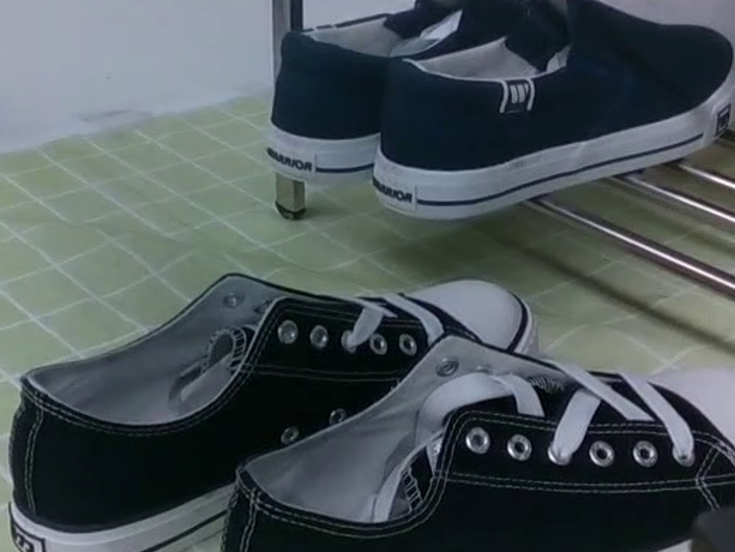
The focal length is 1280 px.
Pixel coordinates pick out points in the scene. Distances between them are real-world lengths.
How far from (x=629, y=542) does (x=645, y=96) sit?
0.299 m

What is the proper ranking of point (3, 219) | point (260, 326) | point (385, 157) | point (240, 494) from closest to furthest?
point (240, 494)
point (260, 326)
point (385, 157)
point (3, 219)

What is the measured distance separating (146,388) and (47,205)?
1.361 ft

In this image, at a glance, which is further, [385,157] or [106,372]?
[385,157]

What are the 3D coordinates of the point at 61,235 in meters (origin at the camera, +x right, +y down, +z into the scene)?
(-0.209, -0.028, 0.860)

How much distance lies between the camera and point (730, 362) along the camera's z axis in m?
0.722

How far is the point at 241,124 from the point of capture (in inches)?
42.18

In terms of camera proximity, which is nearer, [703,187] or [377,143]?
[377,143]

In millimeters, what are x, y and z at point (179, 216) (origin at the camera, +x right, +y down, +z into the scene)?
(-132, -42, 891)

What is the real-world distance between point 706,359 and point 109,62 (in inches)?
27.57

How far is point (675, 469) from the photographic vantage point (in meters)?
0.520

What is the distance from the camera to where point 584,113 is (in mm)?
700

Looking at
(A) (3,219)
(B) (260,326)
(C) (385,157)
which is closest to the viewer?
(B) (260,326)

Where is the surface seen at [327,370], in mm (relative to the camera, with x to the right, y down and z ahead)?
(-17, 41, 547)

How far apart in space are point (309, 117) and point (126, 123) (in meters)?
0.399

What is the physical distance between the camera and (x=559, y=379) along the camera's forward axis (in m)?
0.532

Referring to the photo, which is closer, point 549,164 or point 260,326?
point 260,326

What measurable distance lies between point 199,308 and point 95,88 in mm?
653

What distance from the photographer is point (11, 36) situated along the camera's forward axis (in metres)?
1.295

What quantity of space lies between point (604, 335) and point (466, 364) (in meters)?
0.235

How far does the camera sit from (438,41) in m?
0.743

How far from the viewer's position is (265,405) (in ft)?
1.761

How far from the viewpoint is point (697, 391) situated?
1.913ft
